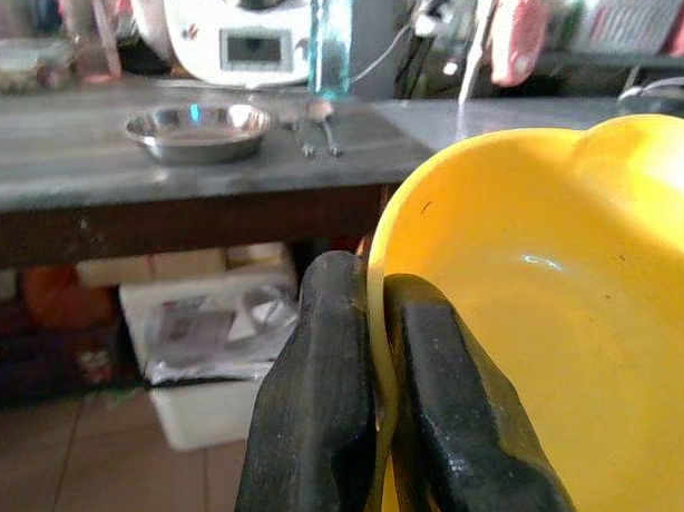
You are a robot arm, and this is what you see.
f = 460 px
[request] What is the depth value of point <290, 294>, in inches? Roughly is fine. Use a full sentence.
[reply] Looking through the camera, point <290, 294> is about 41 in away.
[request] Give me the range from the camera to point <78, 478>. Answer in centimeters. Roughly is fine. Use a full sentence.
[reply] Point <78, 478> sits 92 cm from the camera.
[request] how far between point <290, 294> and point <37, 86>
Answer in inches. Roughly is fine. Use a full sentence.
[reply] A string stretched from point <290, 294> to point <37, 86> would measure 24 in.
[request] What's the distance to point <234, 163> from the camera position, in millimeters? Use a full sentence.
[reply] The estimated depth of point <234, 163> from the camera is 483 mm.
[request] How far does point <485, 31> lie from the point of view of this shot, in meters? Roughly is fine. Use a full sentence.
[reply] Point <485, 31> has a depth from the camera of 0.78 m.
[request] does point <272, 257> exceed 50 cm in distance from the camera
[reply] Yep.
